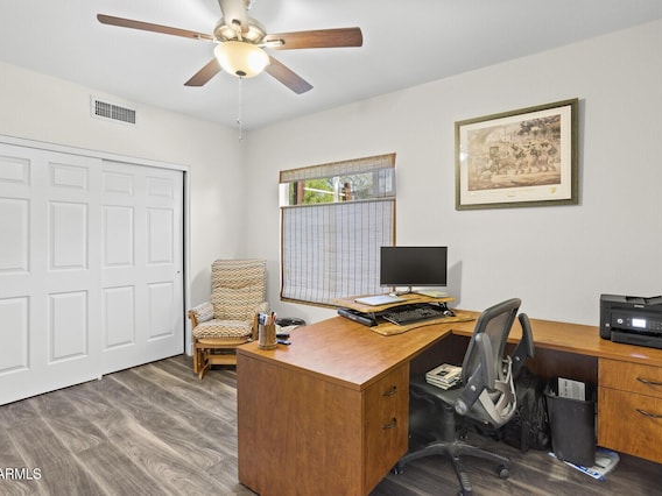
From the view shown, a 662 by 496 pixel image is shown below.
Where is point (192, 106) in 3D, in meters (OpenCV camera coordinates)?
(-1.39, -1.43, 3.65)

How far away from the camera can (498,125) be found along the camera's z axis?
9.02ft

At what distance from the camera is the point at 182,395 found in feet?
9.89

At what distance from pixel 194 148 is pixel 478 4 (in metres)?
3.09

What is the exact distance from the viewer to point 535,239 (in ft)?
8.67

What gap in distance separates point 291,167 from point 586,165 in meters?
2.71

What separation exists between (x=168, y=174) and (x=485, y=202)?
10.3ft

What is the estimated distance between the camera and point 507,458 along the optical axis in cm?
220

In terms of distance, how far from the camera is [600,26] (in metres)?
2.27

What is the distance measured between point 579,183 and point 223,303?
132 inches

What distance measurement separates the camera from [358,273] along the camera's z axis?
3536 mm

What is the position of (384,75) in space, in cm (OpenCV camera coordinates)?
(43, -140, 293)

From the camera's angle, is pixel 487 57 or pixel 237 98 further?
pixel 237 98

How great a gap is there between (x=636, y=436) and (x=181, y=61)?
3.68 meters

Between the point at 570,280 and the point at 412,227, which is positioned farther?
the point at 412,227

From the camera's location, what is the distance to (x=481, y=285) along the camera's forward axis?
288 cm

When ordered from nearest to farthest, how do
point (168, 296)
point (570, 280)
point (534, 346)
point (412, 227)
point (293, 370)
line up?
point (293, 370) < point (534, 346) < point (570, 280) < point (412, 227) < point (168, 296)

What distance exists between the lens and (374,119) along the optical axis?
339 centimetres

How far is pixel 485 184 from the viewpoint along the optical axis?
2817mm

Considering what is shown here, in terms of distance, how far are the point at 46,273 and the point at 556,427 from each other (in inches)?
155

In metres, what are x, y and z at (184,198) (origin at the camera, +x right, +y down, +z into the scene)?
(-1.62, -0.55, 4.01)

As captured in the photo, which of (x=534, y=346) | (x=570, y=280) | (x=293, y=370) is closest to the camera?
(x=293, y=370)

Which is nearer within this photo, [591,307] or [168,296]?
[591,307]
